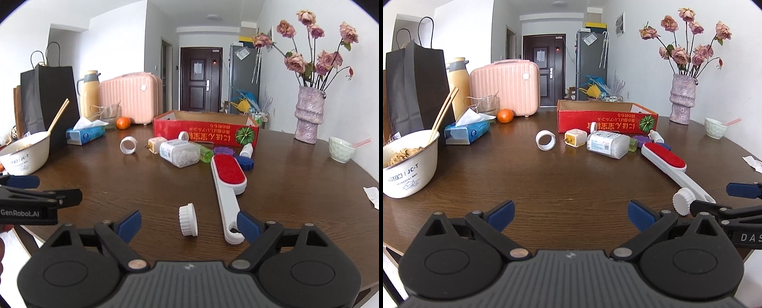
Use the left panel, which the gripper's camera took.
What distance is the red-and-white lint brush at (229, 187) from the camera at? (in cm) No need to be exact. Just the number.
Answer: 28
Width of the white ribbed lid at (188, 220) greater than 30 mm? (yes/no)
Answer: no
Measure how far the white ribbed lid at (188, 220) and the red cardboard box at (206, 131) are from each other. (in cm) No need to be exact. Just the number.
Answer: 37
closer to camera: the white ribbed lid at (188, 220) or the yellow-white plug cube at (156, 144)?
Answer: white ribbed lid
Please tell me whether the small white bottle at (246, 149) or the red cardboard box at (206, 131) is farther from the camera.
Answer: red cardboard box
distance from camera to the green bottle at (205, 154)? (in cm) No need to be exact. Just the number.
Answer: 41
